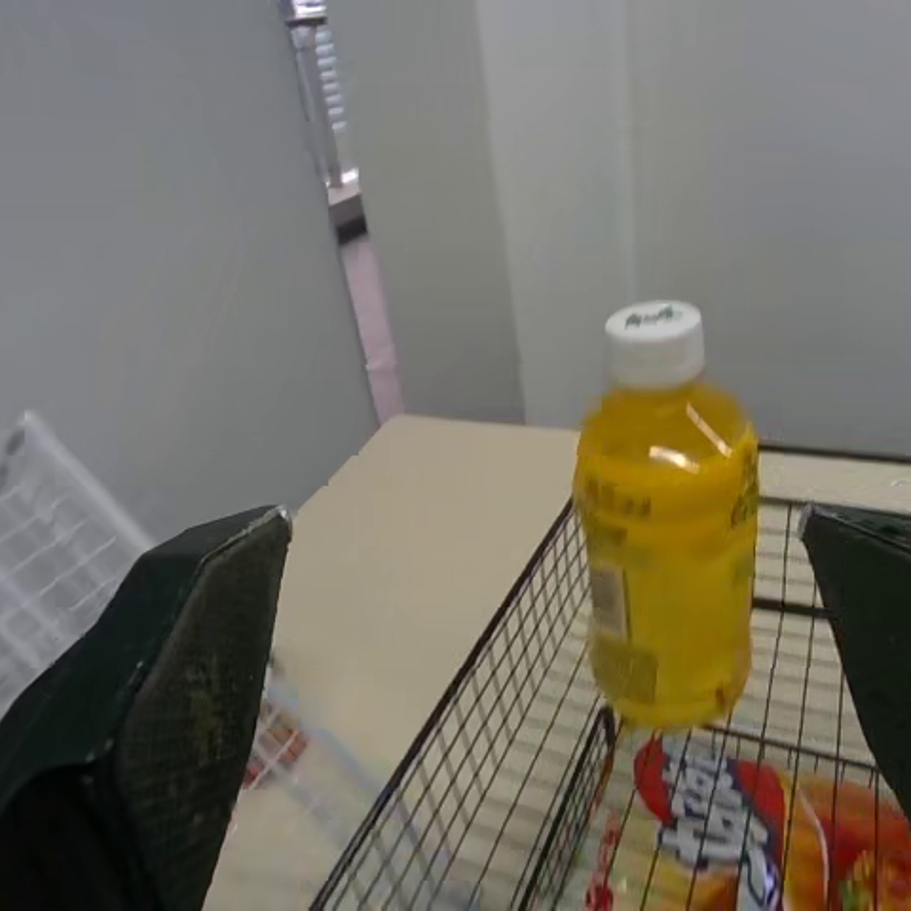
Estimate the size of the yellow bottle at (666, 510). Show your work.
True size ~ 14.9 cm
Opposite edges: (666, 302), (666, 727)
Apparent size = 727 - 302 = 425 px
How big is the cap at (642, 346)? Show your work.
True size ~ 2.8 cm
Opposite edges: (607, 349), (704, 341)
Apparent size = sqrt((704 - 607)**2 + (349 - 341)**2) = 97 px
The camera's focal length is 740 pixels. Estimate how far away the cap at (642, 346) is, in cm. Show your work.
Depth = focal length * true size / apparent size = 740 * 2.8 / 97 = 21.4 cm
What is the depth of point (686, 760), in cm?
33.1
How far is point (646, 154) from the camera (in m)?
0.986
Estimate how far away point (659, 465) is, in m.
0.222
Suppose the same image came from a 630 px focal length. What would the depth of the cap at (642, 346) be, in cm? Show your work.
Depth = focal length * true size / apparent size = 630 * 2.8 / 97 = 18.2 cm
